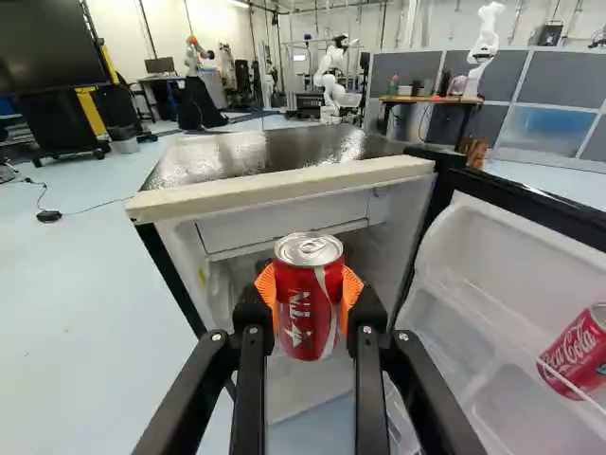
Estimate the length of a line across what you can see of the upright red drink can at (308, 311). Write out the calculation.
Actual size ~ 10.5 cm
Opposite edges: (308, 232), (308, 359)
Size in the image = 359 - 232 = 127 px
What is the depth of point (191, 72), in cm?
467.6
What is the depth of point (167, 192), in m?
0.282
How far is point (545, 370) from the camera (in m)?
0.246
